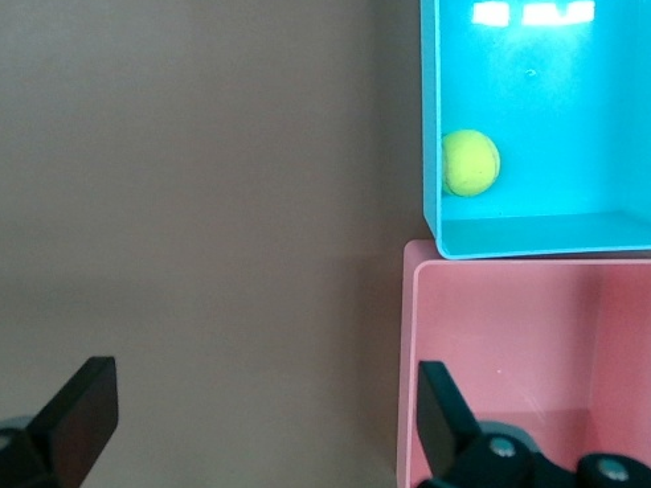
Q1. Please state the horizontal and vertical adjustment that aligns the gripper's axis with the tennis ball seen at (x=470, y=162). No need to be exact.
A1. 170 millimeters right, then 45 millimeters up.

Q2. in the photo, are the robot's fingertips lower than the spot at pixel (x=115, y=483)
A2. No.

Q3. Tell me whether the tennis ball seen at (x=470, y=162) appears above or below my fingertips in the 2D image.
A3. Above.

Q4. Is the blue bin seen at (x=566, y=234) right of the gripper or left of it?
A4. Right.

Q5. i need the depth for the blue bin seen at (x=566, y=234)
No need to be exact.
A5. Approx. 491 millimeters.

